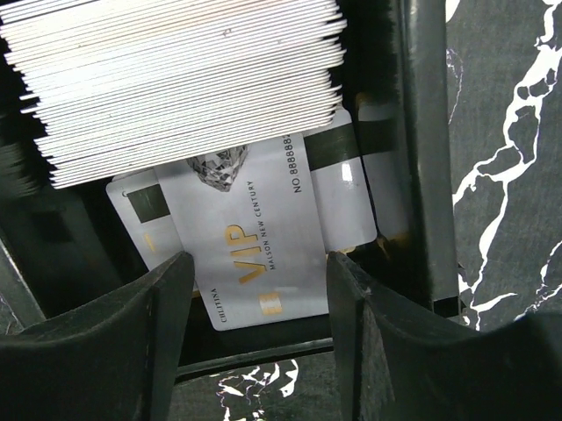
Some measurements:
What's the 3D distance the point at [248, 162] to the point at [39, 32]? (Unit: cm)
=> Just about 6.9 centimetres.
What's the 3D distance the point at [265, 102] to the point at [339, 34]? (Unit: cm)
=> Just about 2.6 centimetres.
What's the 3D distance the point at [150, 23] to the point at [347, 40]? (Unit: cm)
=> Just about 5.0 centimetres.
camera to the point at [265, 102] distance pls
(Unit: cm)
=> 10.3 centimetres from the camera.
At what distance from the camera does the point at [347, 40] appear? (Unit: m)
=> 0.101 metres from the camera.
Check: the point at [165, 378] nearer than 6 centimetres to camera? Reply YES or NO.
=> NO
